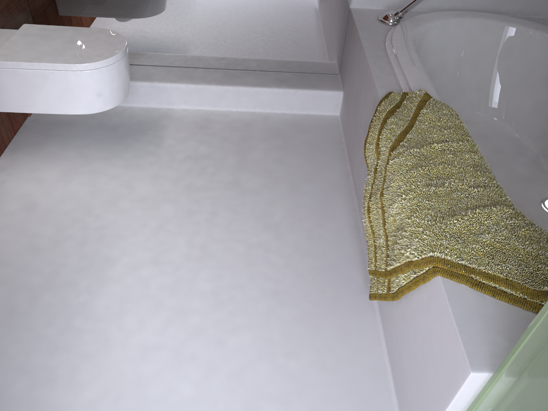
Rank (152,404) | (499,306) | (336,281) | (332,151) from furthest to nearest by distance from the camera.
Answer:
1. (332,151)
2. (336,281)
3. (152,404)
4. (499,306)

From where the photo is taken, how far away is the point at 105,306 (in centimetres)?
144

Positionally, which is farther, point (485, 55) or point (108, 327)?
point (485, 55)

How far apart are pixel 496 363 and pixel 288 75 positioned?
176 centimetres

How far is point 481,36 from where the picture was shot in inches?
81.9

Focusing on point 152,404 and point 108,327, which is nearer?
point 152,404

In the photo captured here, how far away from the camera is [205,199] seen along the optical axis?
71.8 inches

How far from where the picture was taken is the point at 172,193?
1836 millimetres

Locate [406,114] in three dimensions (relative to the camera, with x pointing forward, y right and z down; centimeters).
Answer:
(144, 40, -28)

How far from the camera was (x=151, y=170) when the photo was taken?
1.93 metres

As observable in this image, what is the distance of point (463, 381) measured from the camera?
885 mm

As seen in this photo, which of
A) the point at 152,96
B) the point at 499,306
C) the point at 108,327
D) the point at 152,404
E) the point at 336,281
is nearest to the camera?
the point at 499,306

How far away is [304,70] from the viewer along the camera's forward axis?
2.34 m

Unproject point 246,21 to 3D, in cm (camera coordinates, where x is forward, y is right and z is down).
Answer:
(217, -12, -84)

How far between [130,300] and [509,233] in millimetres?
1074

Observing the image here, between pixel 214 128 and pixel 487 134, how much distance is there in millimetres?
1235

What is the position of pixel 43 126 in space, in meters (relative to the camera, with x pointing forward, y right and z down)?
(2.12, -1.03, -0.35)

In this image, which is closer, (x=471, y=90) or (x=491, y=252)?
(x=491, y=252)

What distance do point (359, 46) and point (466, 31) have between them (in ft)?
1.75

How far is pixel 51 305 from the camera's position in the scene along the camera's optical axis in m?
1.44

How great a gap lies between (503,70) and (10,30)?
2.08 m

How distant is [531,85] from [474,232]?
1348 millimetres

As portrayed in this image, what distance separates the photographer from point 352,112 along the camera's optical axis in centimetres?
200
